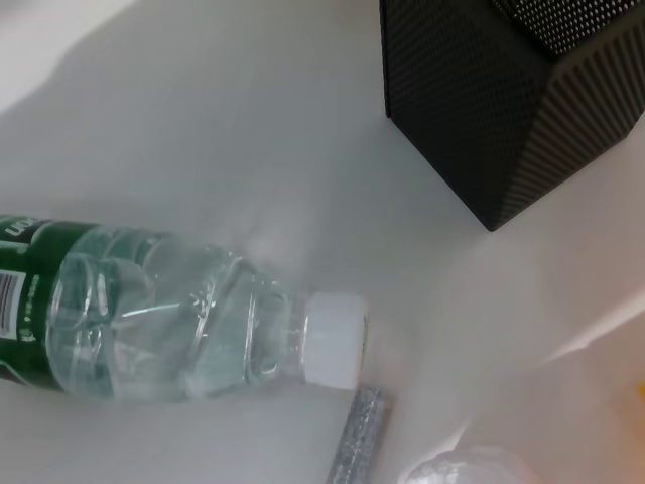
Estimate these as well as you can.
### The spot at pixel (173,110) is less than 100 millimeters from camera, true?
No

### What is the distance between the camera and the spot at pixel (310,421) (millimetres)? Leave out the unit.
226

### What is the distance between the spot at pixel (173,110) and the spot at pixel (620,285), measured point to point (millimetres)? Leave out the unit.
203

